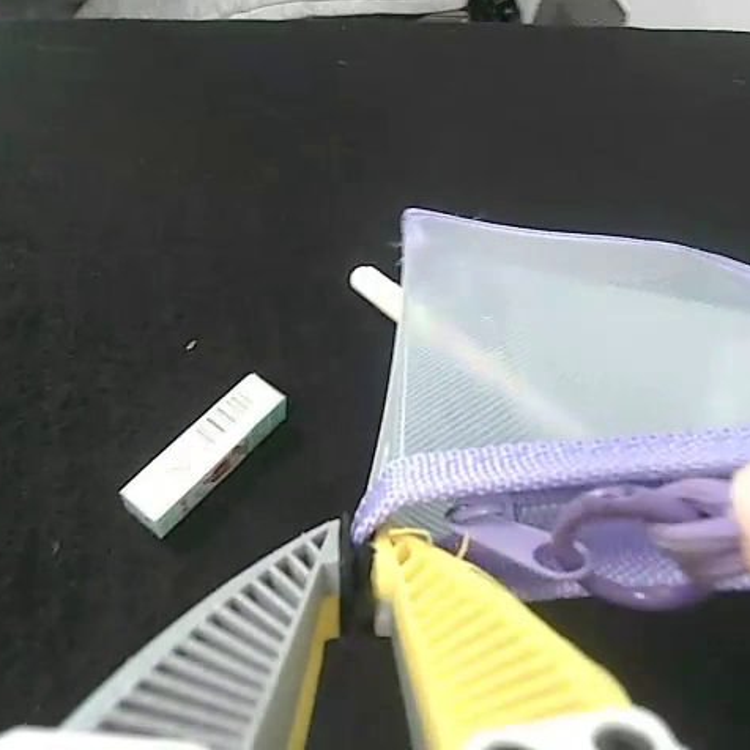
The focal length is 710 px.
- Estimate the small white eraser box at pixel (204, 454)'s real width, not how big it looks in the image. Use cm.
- 2.1 centimeters
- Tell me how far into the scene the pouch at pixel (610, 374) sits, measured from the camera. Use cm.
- 25.3 centimeters
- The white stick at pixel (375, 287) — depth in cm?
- 28.4 centimeters
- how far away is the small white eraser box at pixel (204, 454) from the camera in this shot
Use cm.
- 22.6 centimeters
